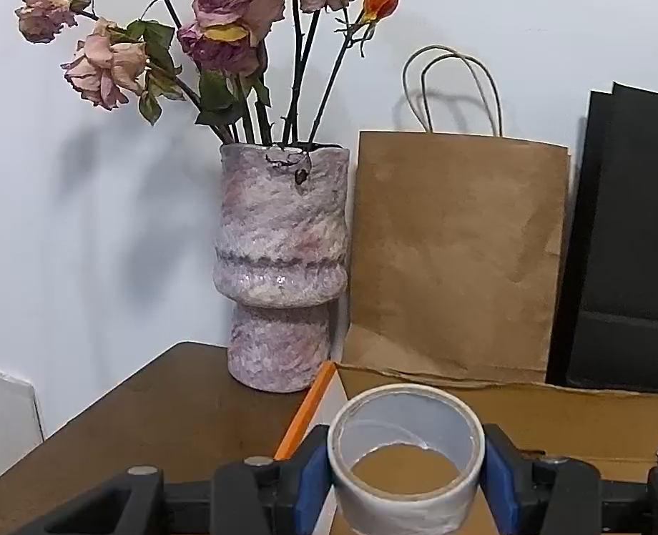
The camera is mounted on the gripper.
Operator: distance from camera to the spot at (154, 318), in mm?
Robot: 691
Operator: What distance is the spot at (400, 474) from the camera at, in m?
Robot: 0.396
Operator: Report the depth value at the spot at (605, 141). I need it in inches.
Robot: 15.5
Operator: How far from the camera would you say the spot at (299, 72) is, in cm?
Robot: 42.2
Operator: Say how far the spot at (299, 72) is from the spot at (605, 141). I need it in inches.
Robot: 10.2
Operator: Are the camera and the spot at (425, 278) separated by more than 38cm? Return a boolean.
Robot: True
